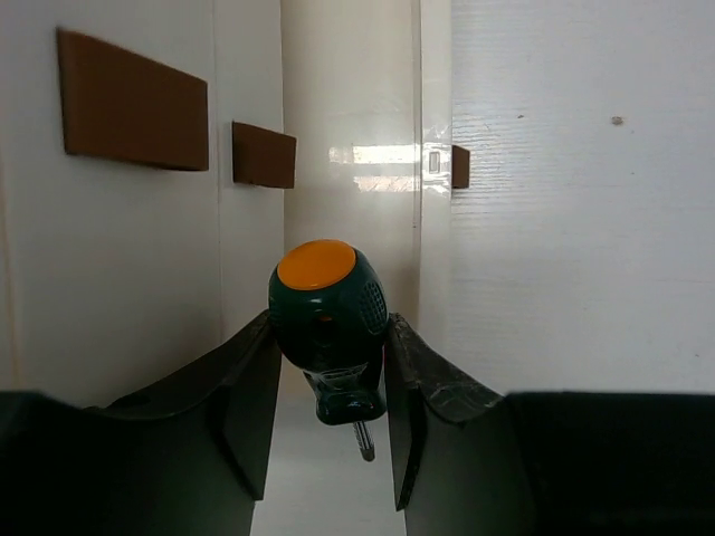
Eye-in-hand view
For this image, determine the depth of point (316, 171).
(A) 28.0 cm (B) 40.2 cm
A
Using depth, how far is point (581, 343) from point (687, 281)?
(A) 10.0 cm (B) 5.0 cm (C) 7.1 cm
C
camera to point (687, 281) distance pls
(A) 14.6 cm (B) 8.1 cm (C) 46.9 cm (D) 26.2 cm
D
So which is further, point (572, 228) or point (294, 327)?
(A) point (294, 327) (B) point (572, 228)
B
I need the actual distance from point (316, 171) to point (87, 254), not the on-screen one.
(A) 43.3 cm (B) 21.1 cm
B
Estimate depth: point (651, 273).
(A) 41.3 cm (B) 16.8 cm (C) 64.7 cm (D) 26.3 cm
D
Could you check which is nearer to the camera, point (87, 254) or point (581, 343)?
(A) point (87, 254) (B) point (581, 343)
A
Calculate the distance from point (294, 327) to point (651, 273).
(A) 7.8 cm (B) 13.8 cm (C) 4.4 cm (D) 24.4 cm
D
